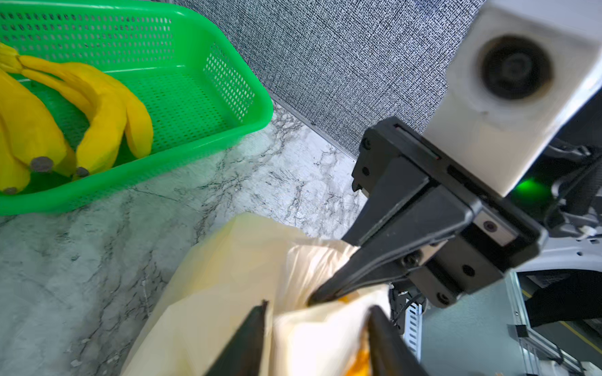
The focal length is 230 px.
Q1. I want to know how far the surface at [553, 65] is from the surface at [439, 351]. In mm, please. Roughly is fine.
A1. 573

Q2. Where in the image can you see the green basket? Answer unknown if you can't see it.
A2. [209, 68]

Q3. Measure how far the surface at [170, 208] and the surface at [72, 367] are from each other. In mm, please. Roughly is fine.
A3. 181

